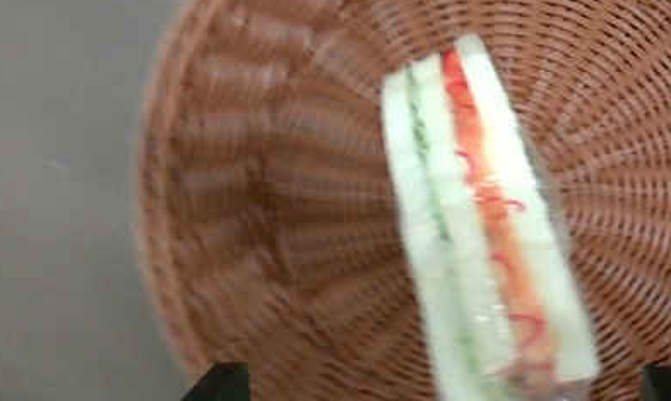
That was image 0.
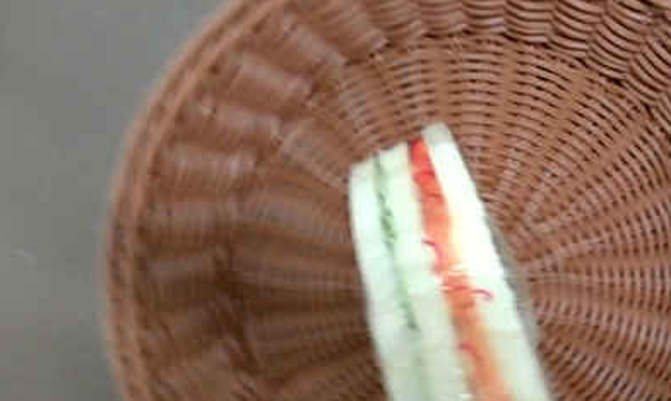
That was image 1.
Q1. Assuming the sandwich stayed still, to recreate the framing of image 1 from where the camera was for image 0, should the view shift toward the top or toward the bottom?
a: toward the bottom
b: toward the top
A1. b

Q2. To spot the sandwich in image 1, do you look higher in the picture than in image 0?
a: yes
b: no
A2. b

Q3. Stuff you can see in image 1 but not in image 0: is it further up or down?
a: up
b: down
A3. a

